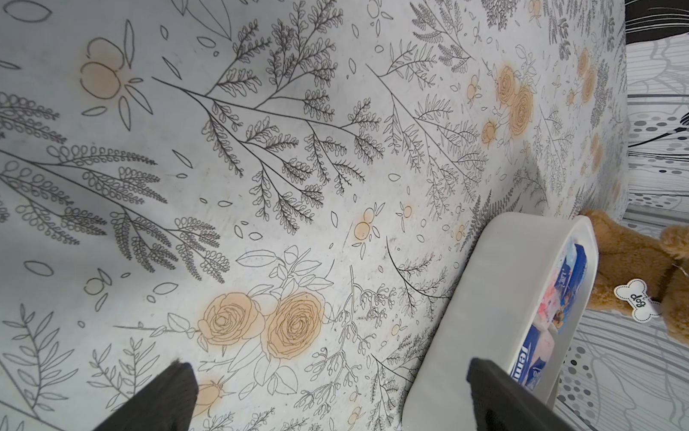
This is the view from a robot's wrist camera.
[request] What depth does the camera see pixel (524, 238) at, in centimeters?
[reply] 25.2 cm
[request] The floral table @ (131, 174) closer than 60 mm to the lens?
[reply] no
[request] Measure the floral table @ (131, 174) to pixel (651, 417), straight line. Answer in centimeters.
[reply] 96.5 cm
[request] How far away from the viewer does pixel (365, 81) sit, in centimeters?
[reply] 15.7 cm
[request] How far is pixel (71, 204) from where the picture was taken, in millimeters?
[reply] 92 mm
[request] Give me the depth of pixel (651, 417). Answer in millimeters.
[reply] 637 mm
